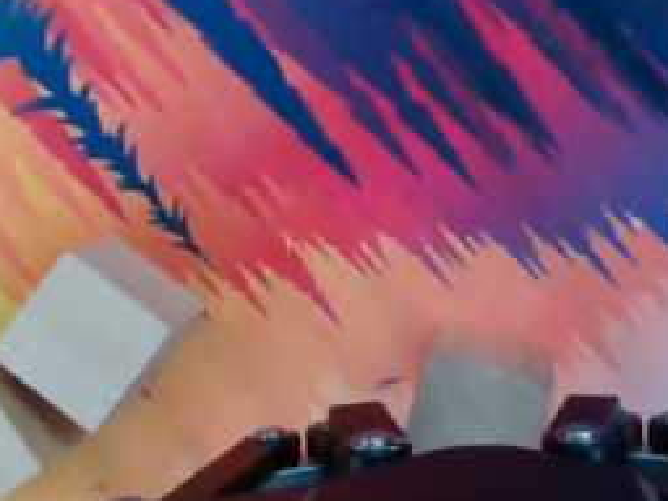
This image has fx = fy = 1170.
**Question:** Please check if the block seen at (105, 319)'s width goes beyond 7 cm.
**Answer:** nope

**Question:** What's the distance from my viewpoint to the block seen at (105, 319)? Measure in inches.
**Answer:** 10.5 in

